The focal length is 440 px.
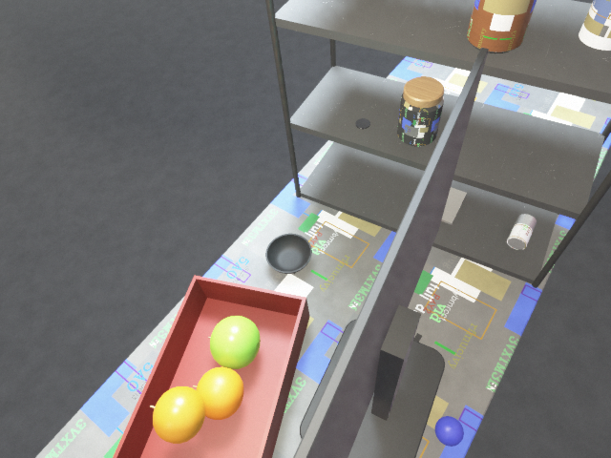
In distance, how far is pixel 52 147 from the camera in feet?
6.939

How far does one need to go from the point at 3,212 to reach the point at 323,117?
1735 mm

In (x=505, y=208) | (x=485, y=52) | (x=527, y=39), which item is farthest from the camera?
(x=505, y=208)

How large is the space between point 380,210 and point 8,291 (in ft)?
4.934

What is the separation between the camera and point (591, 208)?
597 mm

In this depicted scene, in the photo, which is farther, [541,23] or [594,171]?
[594,171]

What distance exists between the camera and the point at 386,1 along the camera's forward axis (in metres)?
0.626

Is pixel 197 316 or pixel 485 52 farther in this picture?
pixel 197 316

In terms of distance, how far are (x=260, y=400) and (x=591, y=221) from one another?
147.8cm

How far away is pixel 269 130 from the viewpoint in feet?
6.750

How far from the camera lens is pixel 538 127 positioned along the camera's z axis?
0.724 metres

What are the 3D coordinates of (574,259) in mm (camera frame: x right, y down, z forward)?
(933, 104, 1544)

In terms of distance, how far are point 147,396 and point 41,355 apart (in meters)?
1.080

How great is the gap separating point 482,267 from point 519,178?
20.7 centimetres

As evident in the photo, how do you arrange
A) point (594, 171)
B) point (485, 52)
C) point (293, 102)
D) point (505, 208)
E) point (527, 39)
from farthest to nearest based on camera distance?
point (293, 102) → point (505, 208) → point (594, 171) → point (527, 39) → point (485, 52)

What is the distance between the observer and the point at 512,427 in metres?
1.255

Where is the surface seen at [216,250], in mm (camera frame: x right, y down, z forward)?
(-340, 82, 1691)

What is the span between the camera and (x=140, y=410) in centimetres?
65.0

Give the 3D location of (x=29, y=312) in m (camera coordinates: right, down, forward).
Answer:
(-0.996, 0.301, 1.603)

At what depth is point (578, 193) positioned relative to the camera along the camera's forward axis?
64.1 cm

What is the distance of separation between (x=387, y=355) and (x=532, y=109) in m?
0.841

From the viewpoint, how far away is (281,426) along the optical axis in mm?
683

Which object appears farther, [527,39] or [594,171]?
[594,171]
